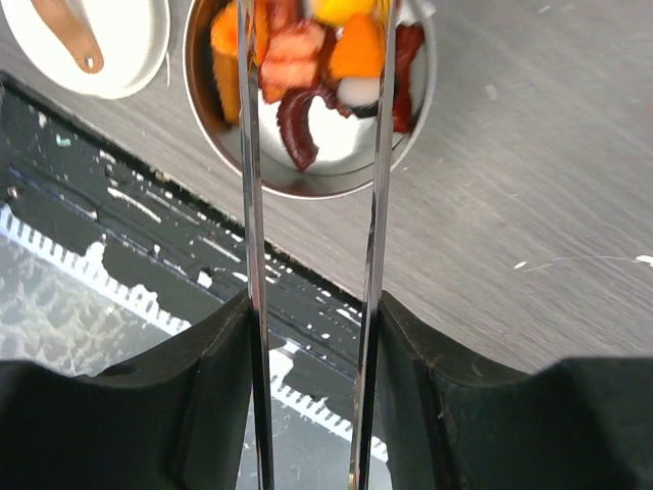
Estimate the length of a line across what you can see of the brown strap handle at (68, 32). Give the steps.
Physical size ~ 1.8 cm
Endpoints: (59, 40), (82, 23)
Size in the image = sqrt((82 - 59)**2 + (40 - 23)**2) = 29 px
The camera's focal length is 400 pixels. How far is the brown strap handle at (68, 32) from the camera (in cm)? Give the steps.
Depth = focal length * physical size / size in the image = 400 * 1.8 / 29 = 24.8 cm
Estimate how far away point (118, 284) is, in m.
0.36
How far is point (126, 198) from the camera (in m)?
0.33
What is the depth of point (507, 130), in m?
0.26
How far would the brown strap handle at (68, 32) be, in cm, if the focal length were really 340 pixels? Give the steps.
Depth = focal length * physical size / size in the image = 340 * 1.8 / 29 = 21.1 cm
